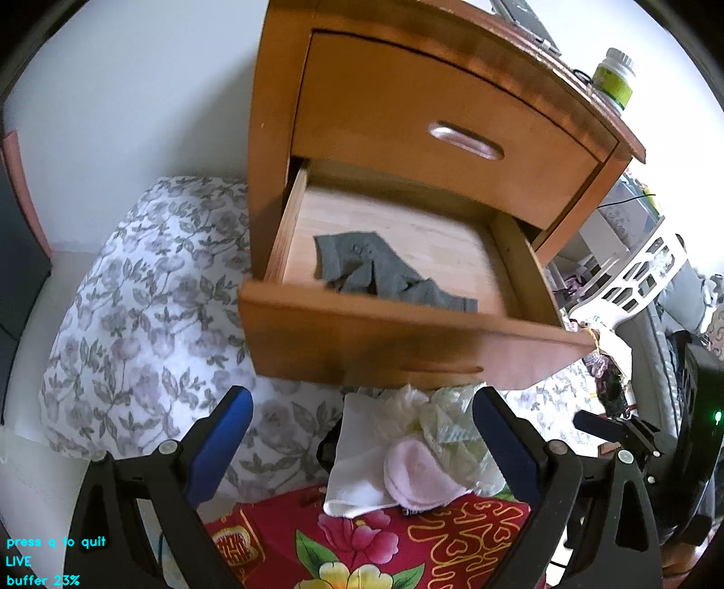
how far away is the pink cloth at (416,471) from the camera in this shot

about 0.216 m

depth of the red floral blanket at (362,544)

about 0.171 m

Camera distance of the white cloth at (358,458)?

about 0.244 m

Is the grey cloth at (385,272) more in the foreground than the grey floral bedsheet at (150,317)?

yes

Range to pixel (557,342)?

about 0.227 m

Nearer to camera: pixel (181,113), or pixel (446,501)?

pixel (446,501)

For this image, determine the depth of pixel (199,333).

about 0.398 m

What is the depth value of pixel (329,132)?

about 0.244 m

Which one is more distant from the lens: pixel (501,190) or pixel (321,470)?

pixel (321,470)

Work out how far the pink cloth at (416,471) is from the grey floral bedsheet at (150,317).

about 0.471 m

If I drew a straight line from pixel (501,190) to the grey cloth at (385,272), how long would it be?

about 0.187 m

